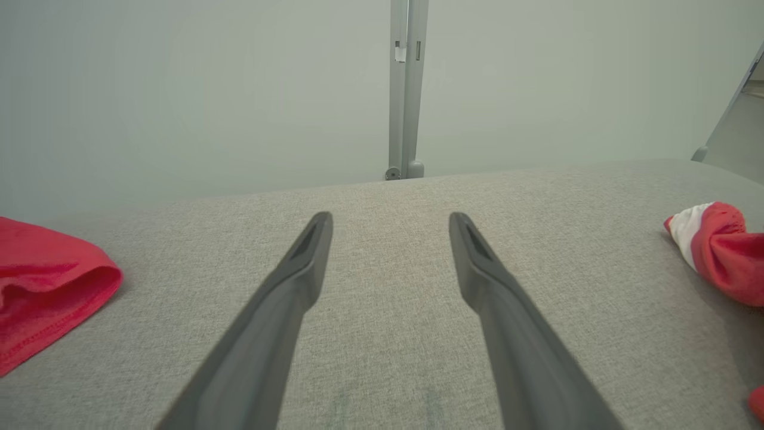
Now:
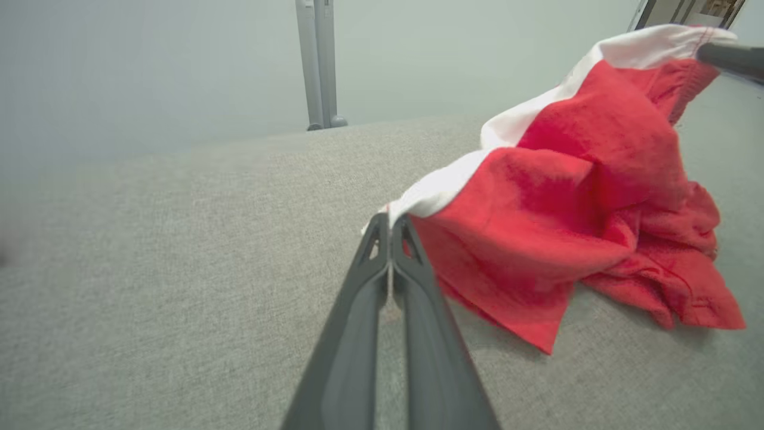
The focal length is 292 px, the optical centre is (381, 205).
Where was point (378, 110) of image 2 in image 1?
[456, 157]
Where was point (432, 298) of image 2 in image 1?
on the gripper
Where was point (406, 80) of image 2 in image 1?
[488, 130]
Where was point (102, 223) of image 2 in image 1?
[211, 263]
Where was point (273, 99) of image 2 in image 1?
[358, 144]
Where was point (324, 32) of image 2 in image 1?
[412, 85]
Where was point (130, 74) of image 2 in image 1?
[241, 118]
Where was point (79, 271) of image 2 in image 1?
[189, 311]
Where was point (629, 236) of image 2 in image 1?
out of view
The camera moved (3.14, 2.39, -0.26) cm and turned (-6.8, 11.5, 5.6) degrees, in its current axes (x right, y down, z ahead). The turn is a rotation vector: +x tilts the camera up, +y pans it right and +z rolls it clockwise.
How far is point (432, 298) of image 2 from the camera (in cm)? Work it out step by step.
Match in image 1: it moves with the camera, so can't triangulate
Depth by eye ≈ 6.9 cm
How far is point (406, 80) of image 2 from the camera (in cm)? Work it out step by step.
Match in image 1: (488, 130)
Lens distortion: small
With the camera's turn undone = (488, 130) rotated by (6.8, -11.5, -5.6) degrees = (419, 89)
Shift in x = 419 − 406 = 13 px
Pixels from centre = 419 − 381 = 38 px
Depth = (focal length × move right − pixels from centre × move ahead) ÷ shift = (292 × 3.14 − 38 × (-0.26)) ÷ 13 = (916.88 − (-9.88)) ÷ 13 = 926.76 ÷ 13 = 71.3 cm
